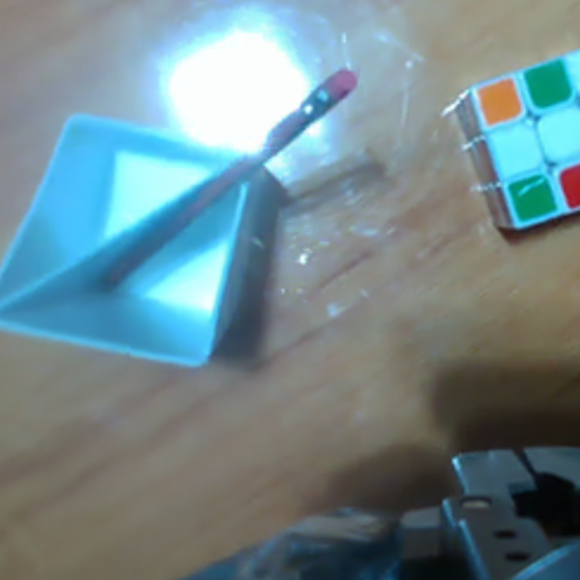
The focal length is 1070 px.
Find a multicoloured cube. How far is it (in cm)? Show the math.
Pixel: (559, 147)
Edges: (532, 67), (579, 209)
Size in pixels = sqrt((579 - 532)**2 + (209 - 67)**2) = 150 px
Real size ~ 5.4 cm
Distance from the camera = focal length * real size / size in pixels = 1070 * 5.4 / 150 = 38.5 cm
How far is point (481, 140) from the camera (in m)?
0.398
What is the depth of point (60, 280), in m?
0.347
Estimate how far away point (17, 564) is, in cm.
44.6
